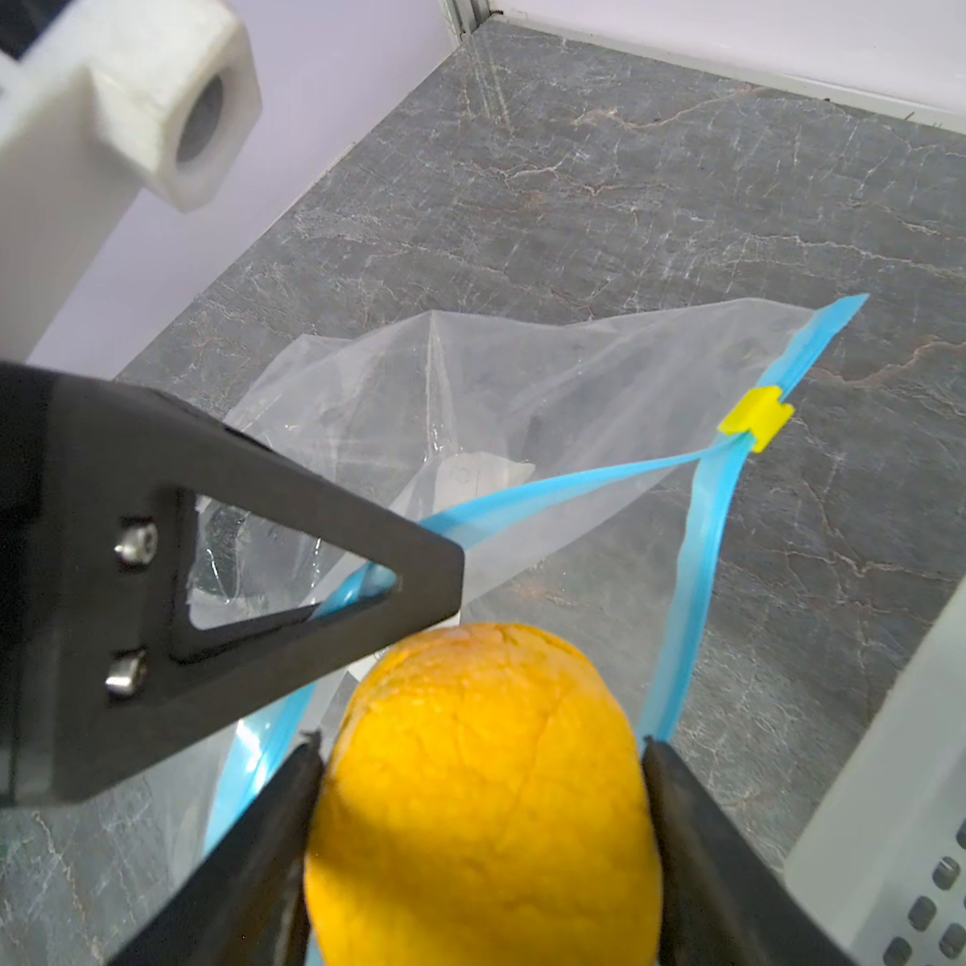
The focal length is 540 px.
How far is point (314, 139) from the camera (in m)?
0.568
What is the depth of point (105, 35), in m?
0.086
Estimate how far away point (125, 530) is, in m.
0.091
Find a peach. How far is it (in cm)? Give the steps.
Position in the image: (485, 844)
Edges: (320, 794), (646, 794)
Apparent span = 646 - 320 = 326 px
Real span ≈ 4.8 cm
Depth = focal length · real span / apparent span = 540 · 4.8 / 326 = 8.0 cm
